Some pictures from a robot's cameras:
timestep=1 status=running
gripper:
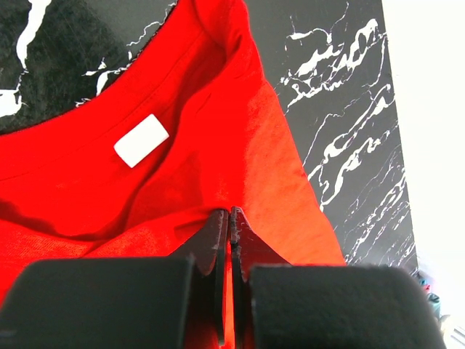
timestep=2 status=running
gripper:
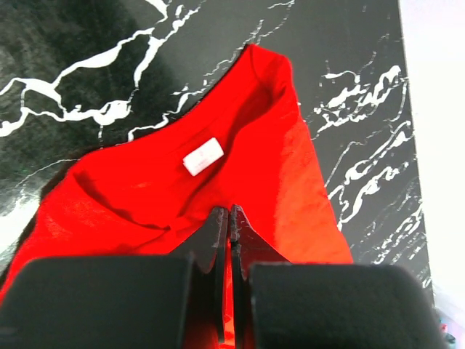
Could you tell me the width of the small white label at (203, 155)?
1.4 cm.
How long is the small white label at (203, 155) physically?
2.8 cm.
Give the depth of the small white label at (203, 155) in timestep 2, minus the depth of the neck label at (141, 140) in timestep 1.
5.1 cm.
